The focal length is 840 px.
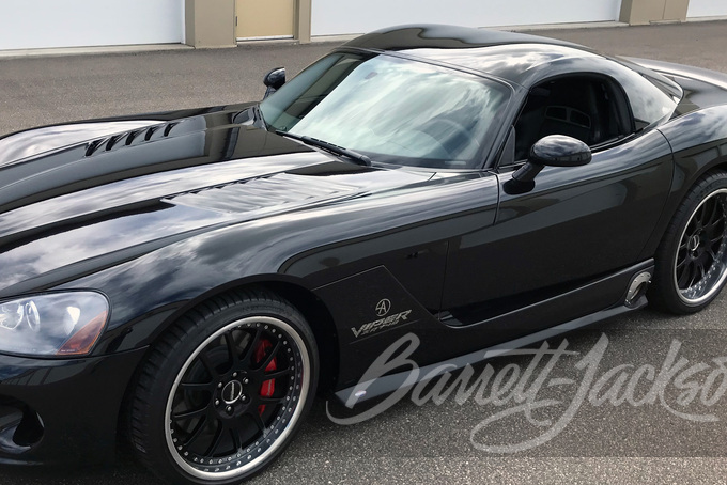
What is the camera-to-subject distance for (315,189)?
2929 mm

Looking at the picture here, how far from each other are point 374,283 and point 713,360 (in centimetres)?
182

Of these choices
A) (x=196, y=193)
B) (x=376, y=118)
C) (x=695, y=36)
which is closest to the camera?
(x=196, y=193)

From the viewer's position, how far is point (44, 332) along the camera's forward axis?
90.3 inches

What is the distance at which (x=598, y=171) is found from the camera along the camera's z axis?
3.50 metres

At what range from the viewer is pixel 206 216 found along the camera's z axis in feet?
8.78

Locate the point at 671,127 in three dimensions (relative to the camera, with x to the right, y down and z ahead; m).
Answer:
(1.39, -0.52, 3.88)

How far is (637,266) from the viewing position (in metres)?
3.80

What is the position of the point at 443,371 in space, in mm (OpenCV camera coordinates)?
(296, 481, 3153)

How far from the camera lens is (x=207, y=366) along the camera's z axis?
2523mm

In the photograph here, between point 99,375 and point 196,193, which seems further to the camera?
point 196,193

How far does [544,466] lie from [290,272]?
115cm

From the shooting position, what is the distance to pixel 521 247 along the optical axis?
10.6 feet

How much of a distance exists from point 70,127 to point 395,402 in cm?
198

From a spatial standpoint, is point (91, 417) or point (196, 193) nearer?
point (91, 417)

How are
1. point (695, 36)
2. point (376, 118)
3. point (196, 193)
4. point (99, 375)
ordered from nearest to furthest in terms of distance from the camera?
point (99, 375) < point (196, 193) < point (376, 118) < point (695, 36)

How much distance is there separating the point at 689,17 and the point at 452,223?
18.3 m

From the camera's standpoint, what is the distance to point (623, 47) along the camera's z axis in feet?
46.3

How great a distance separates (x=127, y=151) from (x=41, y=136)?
62cm

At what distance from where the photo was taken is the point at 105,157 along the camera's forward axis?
10.7ft

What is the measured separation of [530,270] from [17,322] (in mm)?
1918

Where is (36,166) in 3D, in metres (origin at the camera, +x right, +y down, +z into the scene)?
(-1.28, -0.30, 3.23)

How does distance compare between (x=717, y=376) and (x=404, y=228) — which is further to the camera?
(x=717, y=376)
